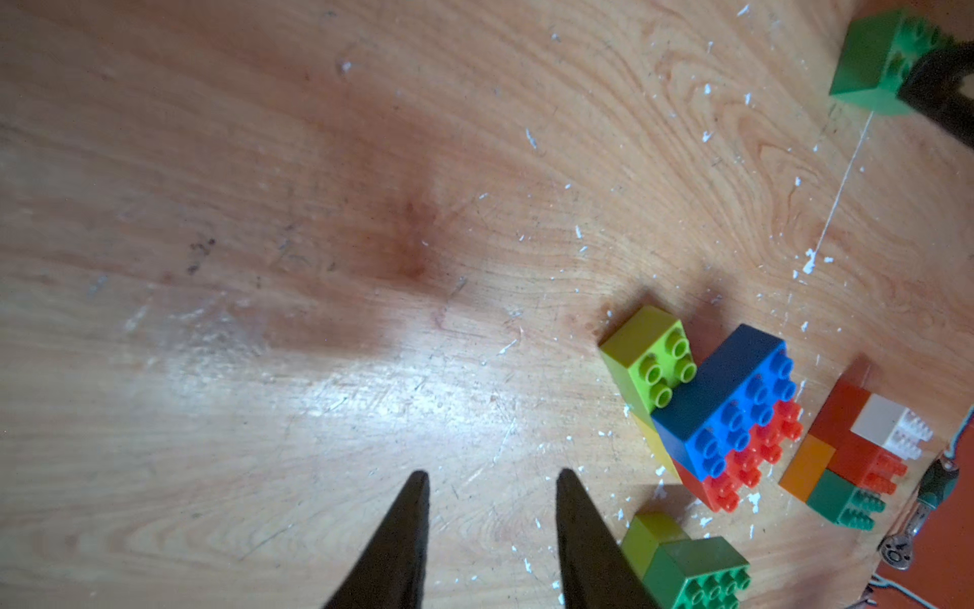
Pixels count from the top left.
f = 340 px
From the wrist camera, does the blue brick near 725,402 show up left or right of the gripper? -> right
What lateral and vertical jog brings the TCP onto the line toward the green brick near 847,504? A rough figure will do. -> 10 inches to the right, 6 inches down
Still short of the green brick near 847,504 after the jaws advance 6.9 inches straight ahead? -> nope
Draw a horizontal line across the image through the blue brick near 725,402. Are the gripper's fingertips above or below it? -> below
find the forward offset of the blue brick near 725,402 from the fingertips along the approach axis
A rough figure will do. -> 2 inches
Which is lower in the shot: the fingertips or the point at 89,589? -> the point at 89,589
